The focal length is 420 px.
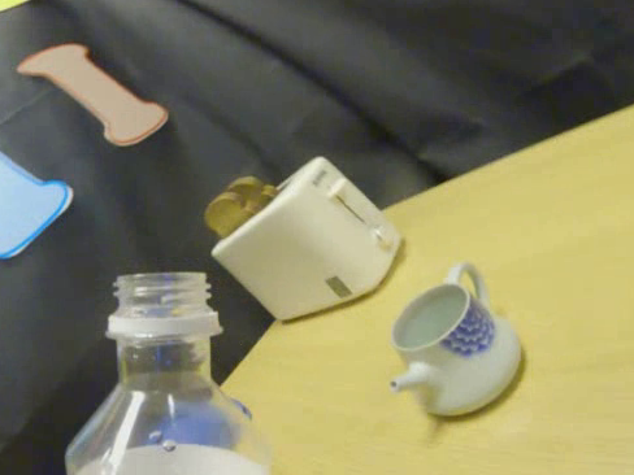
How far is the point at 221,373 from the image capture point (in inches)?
23.34

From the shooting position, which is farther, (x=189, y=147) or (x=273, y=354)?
(x=189, y=147)

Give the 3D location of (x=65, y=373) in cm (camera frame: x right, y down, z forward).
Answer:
(-33.2, 20.5, 45.3)

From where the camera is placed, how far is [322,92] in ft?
2.536

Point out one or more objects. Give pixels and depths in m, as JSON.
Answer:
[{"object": "white teapot", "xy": [454, 348], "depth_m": 0.235}]

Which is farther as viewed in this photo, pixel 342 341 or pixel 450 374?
pixel 342 341

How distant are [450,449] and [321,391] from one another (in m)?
0.202

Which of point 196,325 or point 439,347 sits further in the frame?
point 439,347

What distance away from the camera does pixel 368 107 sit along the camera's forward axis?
0.703m

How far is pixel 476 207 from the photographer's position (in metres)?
0.536

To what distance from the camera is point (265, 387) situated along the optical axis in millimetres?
501

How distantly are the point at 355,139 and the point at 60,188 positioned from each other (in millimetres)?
516

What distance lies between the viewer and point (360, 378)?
389mm

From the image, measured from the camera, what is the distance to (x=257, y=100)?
77.2 cm

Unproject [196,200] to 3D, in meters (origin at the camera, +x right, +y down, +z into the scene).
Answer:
(-0.196, -0.073, 0.672)

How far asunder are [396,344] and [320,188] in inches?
10.73

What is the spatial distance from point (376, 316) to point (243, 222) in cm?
22.3

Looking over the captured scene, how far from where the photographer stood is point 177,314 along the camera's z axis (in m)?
0.103
